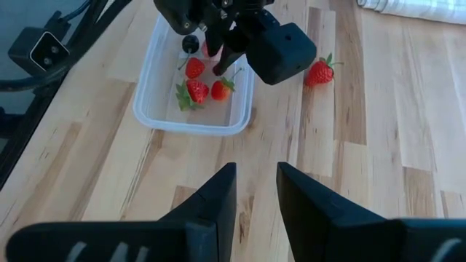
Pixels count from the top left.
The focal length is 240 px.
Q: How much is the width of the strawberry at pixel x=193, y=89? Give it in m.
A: About 0.042 m.
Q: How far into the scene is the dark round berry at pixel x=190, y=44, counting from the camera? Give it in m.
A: Estimated at 0.322 m.
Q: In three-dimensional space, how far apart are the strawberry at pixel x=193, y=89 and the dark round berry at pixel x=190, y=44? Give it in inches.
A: Roughly 3.0 in.
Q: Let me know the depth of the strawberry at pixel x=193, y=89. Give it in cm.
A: Estimated at 29.2 cm.
